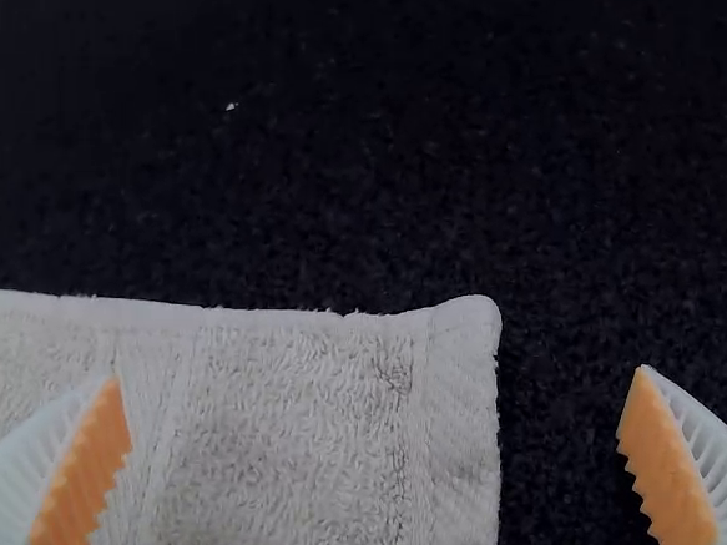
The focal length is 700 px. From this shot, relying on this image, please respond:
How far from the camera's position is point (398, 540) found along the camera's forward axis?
110 millimetres

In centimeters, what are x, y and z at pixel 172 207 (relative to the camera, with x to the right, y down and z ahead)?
(-4.7, -1.6, 16.5)

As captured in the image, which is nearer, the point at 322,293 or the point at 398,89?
the point at 322,293

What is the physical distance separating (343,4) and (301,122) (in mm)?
55

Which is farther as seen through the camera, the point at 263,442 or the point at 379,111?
the point at 379,111

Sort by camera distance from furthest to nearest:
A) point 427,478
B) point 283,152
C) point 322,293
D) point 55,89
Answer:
point 55,89, point 283,152, point 322,293, point 427,478

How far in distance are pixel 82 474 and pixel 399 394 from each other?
0.059m

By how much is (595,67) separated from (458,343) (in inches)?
3.53

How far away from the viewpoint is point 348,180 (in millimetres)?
158

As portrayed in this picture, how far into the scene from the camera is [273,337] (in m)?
0.137

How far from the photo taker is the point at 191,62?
7.85 inches

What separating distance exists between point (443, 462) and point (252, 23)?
0.500 ft

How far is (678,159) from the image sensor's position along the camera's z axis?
0.470ft

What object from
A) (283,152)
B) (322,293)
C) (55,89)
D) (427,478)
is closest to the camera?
(427,478)

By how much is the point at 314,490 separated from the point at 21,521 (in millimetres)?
54

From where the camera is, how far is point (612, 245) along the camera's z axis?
134 millimetres

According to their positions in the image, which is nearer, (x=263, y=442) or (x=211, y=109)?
(x=263, y=442)

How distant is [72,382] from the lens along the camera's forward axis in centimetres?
14.0

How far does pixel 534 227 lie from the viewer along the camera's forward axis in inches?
5.53

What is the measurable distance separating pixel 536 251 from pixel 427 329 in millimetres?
29

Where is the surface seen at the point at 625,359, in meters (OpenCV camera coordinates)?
(0.049, 0.016, 0.120)

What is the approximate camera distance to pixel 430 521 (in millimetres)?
110

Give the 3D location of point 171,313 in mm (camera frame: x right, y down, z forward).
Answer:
(-42, 9, 146)
